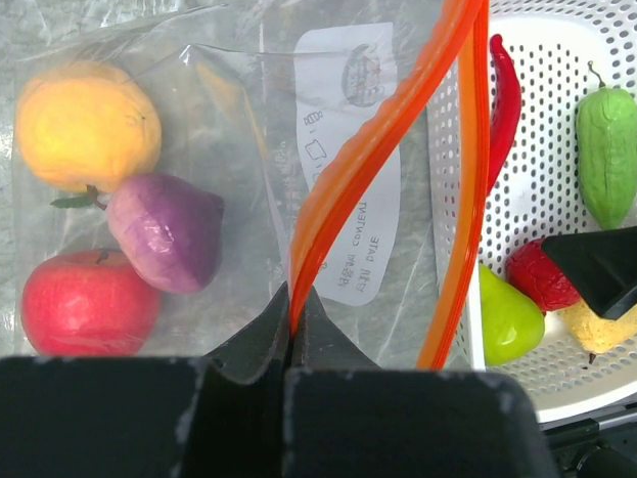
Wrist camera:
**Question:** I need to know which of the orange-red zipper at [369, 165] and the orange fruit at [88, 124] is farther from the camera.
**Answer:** The orange fruit

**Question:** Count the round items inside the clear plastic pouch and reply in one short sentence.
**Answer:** There are three round items inside the clear pouch.

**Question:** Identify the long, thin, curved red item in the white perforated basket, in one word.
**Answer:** Chili

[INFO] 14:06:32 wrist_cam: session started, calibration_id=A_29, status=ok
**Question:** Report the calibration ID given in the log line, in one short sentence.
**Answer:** The calibration ID is A_29.

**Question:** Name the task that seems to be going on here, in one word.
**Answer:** Packing

